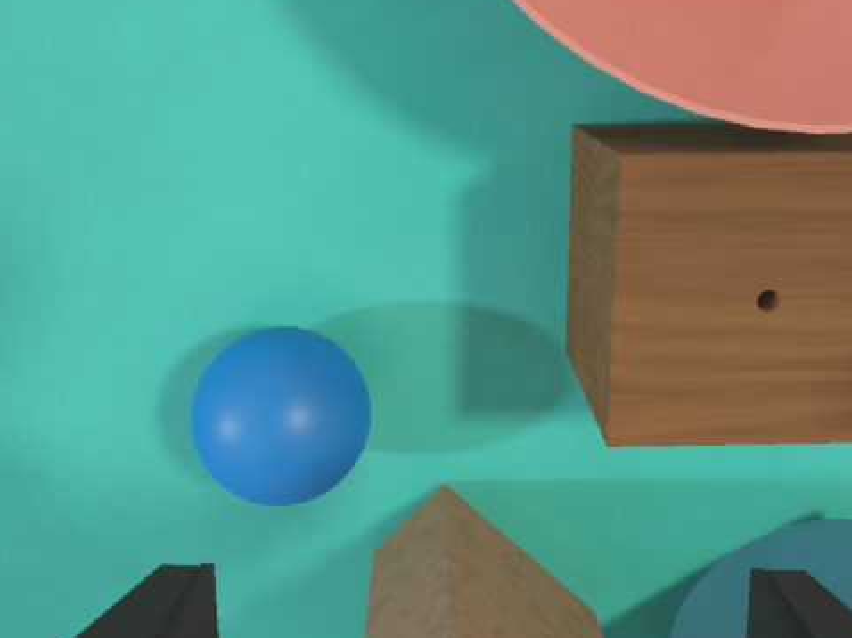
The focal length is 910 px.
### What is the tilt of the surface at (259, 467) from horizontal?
11°

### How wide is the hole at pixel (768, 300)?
4 millimeters

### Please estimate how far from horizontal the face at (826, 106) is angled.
63°

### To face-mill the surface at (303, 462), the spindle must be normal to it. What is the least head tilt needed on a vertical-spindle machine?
23°

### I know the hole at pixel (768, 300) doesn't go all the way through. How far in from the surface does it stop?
7 millimeters

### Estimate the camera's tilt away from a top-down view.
18°

